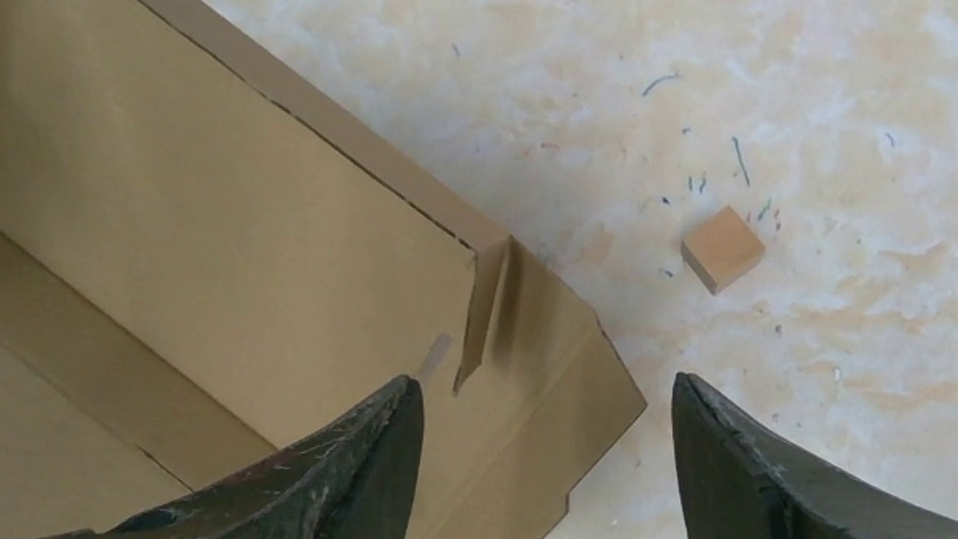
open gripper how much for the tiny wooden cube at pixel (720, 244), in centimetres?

2.8 centimetres

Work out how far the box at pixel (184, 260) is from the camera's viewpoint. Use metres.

0.234 metres

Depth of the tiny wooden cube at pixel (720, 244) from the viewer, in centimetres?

28.2 centimetres

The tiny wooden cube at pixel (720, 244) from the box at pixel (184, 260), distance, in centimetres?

20.0 centimetres

